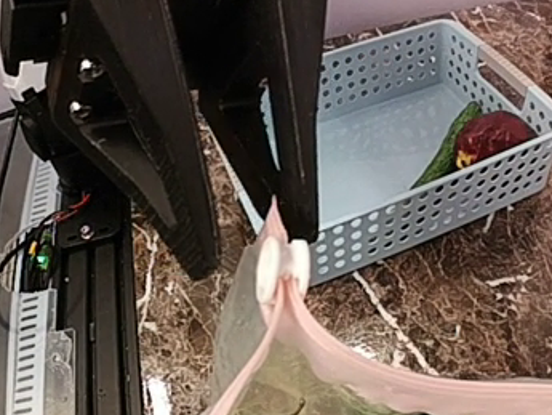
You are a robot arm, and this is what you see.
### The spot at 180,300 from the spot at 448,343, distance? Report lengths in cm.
23.1 centimeters

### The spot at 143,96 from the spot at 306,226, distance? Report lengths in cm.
5.4 centimeters

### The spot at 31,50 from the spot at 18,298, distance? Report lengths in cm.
41.2 centimeters

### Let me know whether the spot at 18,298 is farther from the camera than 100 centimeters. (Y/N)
N

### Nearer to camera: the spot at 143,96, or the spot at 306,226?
The spot at 143,96

